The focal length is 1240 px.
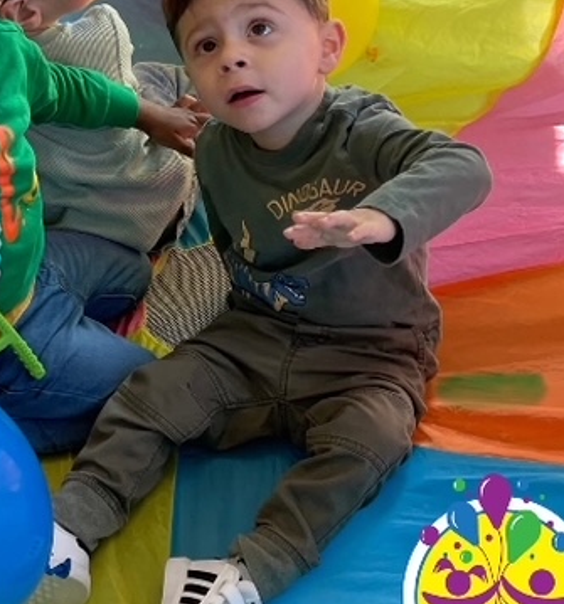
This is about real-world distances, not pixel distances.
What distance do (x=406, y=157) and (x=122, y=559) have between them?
478mm

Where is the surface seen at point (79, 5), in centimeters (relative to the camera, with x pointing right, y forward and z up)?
(-26, 159, 38)

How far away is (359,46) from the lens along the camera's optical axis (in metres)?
1.83

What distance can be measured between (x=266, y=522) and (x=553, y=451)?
324 millimetres

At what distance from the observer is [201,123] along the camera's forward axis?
1569 mm

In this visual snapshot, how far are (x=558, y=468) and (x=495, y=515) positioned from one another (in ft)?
0.41

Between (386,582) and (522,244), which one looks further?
(522,244)

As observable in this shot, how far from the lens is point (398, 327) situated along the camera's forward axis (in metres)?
1.33

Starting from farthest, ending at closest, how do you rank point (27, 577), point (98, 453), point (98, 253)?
point (98, 253)
point (98, 453)
point (27, 577)

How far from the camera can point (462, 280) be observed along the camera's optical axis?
5.16 ft

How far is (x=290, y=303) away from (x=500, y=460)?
0.27 metres

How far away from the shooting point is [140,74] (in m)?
1.76

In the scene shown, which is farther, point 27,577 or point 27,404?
point 27,404

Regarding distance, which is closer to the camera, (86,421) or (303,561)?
(303,561)

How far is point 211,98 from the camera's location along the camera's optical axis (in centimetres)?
128

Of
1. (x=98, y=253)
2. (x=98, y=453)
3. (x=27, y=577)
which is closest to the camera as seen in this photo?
(x=27, y=577)

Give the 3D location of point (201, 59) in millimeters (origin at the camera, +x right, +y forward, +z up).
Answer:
(-84, 1280, 252)

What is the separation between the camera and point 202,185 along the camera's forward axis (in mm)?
1394

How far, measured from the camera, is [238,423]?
131 cm

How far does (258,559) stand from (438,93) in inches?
37.6

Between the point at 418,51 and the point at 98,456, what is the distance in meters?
0.94

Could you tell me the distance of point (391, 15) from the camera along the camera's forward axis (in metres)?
1.95

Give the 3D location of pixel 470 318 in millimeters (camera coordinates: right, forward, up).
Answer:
(225, 1498, -20)
